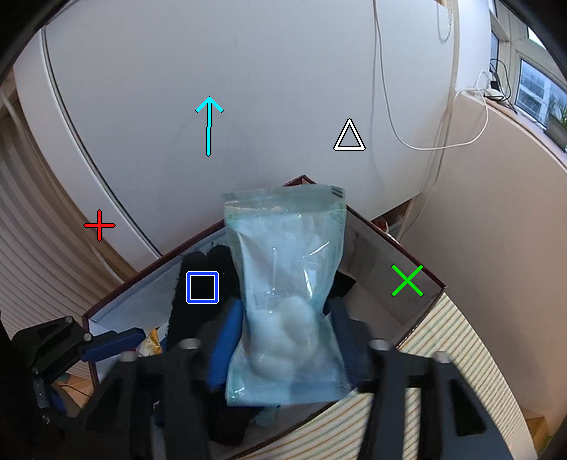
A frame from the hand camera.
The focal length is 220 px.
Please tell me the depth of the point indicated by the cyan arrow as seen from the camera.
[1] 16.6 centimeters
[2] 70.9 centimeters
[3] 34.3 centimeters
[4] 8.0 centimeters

1

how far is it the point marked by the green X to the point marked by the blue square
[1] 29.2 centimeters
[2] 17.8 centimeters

2

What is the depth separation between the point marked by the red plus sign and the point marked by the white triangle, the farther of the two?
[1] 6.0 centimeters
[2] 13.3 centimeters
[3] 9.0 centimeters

3

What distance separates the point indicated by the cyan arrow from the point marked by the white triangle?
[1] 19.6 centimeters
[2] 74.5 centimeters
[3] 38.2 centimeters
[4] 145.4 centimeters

1

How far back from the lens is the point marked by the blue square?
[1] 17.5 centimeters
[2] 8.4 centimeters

1

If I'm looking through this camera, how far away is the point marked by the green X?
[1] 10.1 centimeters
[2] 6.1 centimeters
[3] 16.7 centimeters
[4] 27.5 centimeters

3

